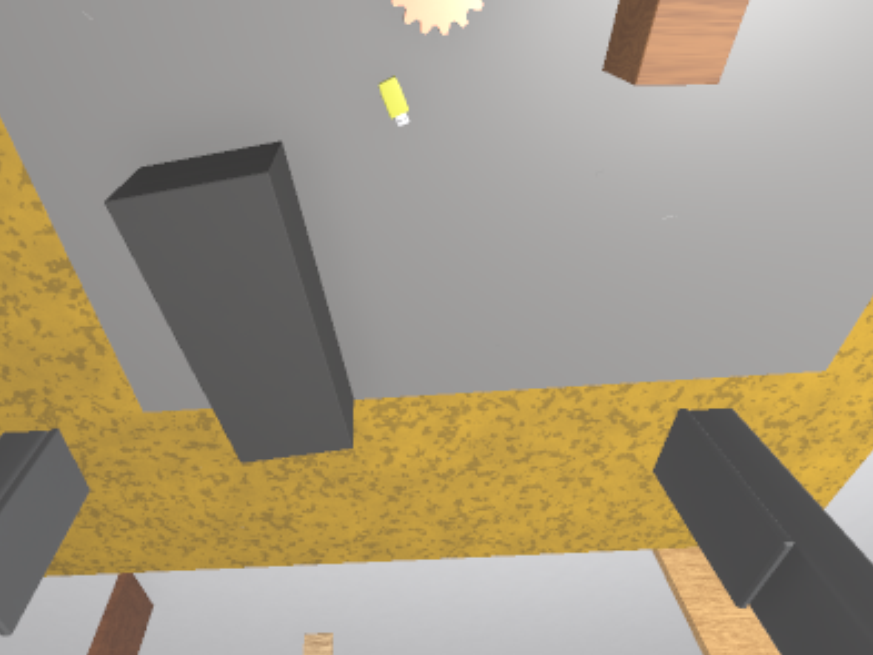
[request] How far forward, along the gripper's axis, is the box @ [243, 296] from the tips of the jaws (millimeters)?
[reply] Approximately 229 mm.
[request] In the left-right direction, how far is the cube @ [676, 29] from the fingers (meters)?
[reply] 0.17 m right.
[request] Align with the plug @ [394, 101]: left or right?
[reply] Right.
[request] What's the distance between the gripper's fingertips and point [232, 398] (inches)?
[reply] Approximately 13 in.
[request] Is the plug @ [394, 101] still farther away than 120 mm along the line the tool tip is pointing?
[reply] Yes.
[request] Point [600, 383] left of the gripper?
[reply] No.
